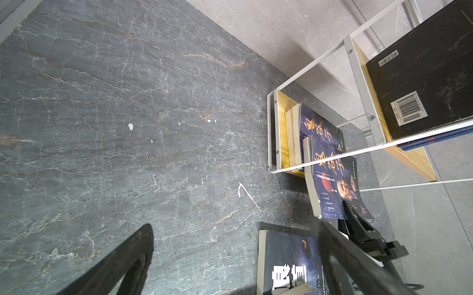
1. If this photo were printed and then turned round through a half circle, which side would the darker book at [421, 73] be on, left or right? Answer in JSON.
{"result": "left"}
2. From the wrist camera's view, which side of the darker book at [421, 73] faces toward the gripper: left or right? Answer in JSON.
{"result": "left"}
